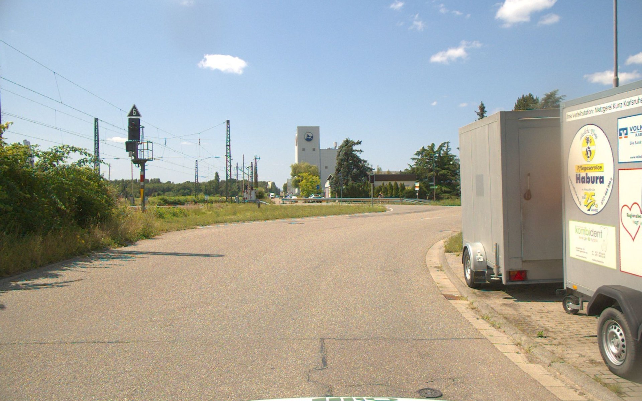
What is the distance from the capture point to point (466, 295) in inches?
331

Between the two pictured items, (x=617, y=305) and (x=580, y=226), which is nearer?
(x=617, y=305)

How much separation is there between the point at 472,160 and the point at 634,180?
16.1ft

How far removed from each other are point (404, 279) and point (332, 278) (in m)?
1.30

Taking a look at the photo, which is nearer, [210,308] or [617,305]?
[617,305]

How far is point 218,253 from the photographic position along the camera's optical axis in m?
13.1

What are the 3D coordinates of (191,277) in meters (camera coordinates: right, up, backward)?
(-2.43, -1.37, -9.71)

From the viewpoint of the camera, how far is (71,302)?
7.35 m

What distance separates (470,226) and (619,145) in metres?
5.13

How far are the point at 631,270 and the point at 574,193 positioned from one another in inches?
44.4

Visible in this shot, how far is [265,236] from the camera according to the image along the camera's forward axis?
58.4ft

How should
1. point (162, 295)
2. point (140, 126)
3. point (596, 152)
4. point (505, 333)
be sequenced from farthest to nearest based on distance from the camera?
point (140, 126) > point (162, 295) > point (505, 333) > point (596, 152)

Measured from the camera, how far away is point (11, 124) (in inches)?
409

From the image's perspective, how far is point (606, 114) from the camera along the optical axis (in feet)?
16.3

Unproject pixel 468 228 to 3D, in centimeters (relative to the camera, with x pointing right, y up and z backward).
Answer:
(264, -55, -998)

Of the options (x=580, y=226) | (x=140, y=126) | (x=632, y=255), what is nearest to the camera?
(x=632, y=255)

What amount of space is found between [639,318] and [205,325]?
430cm

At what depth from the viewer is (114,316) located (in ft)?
21.4

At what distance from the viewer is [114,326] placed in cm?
600

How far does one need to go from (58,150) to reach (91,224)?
297cm

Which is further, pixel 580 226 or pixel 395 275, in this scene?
pixel 395 275

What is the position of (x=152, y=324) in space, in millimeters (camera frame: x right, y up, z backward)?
(-1997, -1398, -6227)

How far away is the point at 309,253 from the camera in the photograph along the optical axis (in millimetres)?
13382
